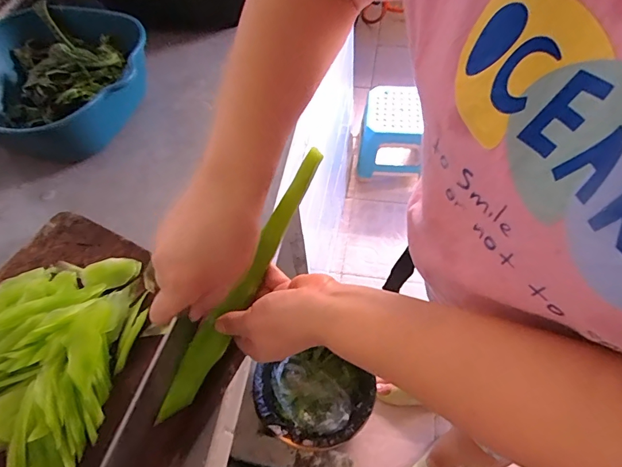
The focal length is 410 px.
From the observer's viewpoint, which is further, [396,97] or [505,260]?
[396,97]

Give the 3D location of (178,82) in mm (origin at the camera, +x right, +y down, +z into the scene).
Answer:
(-211, -241, 660)

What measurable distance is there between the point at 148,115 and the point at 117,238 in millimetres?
232

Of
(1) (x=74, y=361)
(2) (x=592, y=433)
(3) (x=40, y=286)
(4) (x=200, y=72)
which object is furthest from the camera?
(4) (x=200, y=72)

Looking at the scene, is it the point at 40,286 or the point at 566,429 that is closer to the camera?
the point at 566,429

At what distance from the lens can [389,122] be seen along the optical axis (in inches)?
50.17

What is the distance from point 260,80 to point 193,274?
0.498 feet

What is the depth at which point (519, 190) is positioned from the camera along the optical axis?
212 millimetres

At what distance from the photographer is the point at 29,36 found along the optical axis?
0.61 meters

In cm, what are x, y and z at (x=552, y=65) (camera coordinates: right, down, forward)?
(11.0, -7.7, 18.8)

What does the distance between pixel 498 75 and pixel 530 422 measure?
0.605 feet

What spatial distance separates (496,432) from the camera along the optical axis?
0.773 ft

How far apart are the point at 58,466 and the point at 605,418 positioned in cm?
39.7

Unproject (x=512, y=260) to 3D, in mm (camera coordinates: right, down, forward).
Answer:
(115, 15, 235)

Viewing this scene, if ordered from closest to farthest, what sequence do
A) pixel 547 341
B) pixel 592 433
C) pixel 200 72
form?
pixel 592 433
pixel 547 341
pixel 200 72

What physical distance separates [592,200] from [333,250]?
1137mm

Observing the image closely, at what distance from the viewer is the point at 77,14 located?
0.60 metres

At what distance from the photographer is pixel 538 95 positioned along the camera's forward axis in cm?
19.5

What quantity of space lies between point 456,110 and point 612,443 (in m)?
0.19

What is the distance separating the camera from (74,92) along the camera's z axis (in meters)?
0.56

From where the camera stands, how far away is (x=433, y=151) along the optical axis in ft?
0.90

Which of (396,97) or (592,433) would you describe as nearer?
(592,433)

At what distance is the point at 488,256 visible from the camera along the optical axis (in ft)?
0.84
